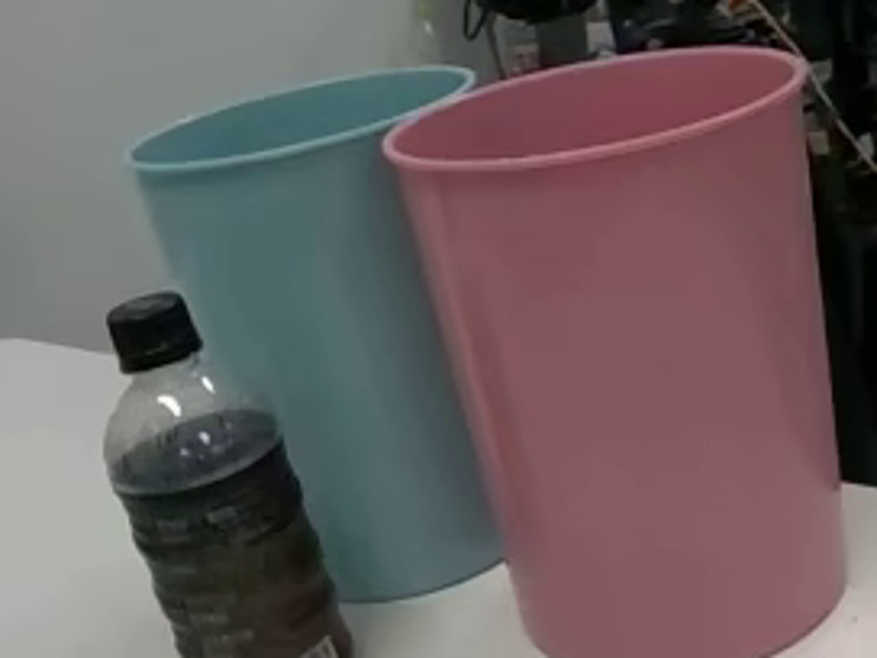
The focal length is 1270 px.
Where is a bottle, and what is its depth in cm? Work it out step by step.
Pixel: (224, 524)
Opposite edges: (134, 545), (299, 481)
Size in pixels = sqrt((299 - 134)^2 + (545 - 481)^2) = 177 px
Real size ≈ 6.8 cm
Distance from the camera = focal length * real size / size in pixels = 1270 * 6.8 / 177 = 48.8 cm
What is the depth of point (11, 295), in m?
1.66
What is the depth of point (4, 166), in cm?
162.7
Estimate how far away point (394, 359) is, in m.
0.56
